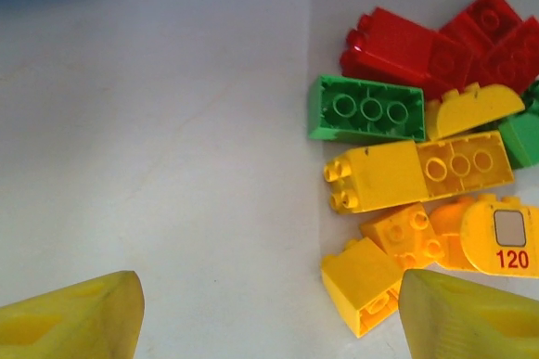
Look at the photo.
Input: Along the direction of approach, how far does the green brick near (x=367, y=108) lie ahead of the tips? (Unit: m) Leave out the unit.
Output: 0.132
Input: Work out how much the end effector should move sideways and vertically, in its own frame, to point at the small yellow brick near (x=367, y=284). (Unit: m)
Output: right by 0.048, then down by 0.062
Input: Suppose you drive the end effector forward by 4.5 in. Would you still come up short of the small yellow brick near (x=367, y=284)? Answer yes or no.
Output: No.
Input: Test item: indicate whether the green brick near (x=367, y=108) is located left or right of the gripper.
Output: right
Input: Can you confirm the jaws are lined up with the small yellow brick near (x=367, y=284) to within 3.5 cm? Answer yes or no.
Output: No.
